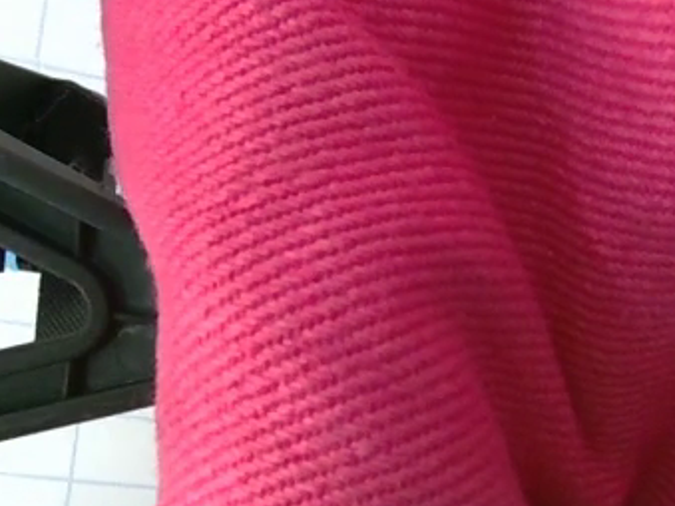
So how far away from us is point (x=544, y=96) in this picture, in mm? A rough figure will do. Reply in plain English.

From the lens, point (x=544, y=96) is about 69 mm away.

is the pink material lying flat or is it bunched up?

it's bunched up into loose folds.

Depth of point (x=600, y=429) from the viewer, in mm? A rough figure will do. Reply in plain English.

The distance between the lens and point (x=600, y=429) is 73 mm.

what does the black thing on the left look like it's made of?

it looks like it's made of plastic.

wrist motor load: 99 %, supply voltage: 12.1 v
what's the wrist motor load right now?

it's at 99 %

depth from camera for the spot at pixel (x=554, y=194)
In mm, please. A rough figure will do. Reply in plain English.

The camera is separated from the spot at pixel (x=554, y=194) by 70 mm.

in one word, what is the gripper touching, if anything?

fabric

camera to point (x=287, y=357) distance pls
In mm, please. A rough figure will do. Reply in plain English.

The distance from the camera to point (x=287, y=357) comes out to 55 mm.

